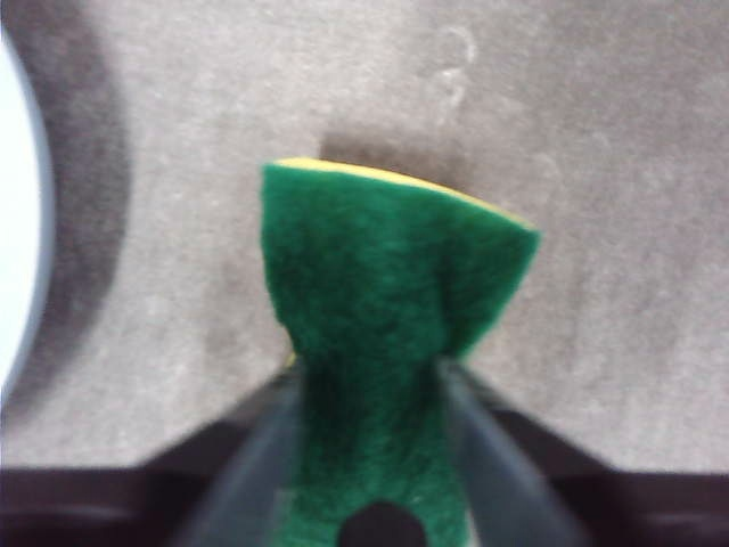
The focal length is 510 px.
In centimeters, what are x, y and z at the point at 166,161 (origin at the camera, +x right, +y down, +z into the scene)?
(-6.2, -3.3, 15.5)

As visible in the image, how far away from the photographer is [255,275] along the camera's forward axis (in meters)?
0.156

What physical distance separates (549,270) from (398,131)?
0.061 m

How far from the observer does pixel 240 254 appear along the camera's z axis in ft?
0.511

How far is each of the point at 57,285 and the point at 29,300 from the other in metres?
0.021

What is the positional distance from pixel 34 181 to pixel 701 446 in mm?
204

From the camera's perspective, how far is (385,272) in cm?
12.1

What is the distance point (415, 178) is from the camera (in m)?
0.153

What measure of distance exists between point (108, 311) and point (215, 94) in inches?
2.89

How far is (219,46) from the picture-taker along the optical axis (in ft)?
0.503

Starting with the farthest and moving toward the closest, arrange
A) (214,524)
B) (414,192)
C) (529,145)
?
(529,145), (414,192), (214,524)

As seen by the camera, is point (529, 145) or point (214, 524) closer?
point (214, 524)

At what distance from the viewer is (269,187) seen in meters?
0.127

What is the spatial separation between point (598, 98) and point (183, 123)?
0.123 m

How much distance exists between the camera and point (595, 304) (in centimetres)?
15.3

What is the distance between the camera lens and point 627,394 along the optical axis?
6.07 inches

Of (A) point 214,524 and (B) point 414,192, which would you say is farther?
(B) point 414,192

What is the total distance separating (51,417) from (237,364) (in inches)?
2.37

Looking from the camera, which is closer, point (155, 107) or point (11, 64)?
point (11, 64)

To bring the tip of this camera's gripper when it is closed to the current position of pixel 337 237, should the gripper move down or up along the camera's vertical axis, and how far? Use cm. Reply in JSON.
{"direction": "up", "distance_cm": 3.4}

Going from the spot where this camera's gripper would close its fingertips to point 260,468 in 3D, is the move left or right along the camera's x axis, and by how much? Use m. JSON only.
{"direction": "left", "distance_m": 0.020}

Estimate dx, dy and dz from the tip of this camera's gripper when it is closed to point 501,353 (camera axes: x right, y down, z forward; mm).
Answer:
(39, -1, 21)

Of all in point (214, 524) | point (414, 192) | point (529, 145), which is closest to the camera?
point (214, 524)

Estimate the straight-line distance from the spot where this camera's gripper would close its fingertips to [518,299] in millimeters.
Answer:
51

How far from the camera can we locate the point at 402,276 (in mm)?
122

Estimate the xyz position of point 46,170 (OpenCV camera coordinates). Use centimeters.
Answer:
(-8.9, -2.8, 14.0)

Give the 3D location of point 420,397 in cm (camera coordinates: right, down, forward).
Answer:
(1.2, 3.1, 12.5)
